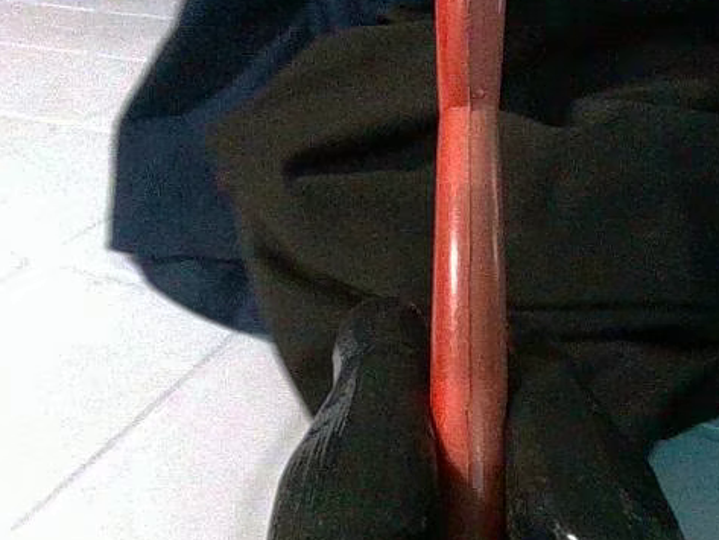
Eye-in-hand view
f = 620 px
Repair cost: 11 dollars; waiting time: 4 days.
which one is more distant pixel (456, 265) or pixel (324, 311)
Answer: Pixel (324, 311)
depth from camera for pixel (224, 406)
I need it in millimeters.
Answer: 208 millimeters
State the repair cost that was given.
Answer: The repair cost is 11 dollars.
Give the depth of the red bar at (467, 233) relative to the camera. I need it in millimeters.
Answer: 74 millimeters
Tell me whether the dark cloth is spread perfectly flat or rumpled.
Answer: The dark cloth is rumpled, with visible folds and creases.
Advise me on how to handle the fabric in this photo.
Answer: Pinch a fold and lift gently.
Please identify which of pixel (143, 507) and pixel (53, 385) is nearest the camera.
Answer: Pixel (143, 507)
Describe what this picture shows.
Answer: A long, shiny red object sits between two black gripper fingers, with rumpled dark cloth on a pale surface behind it.
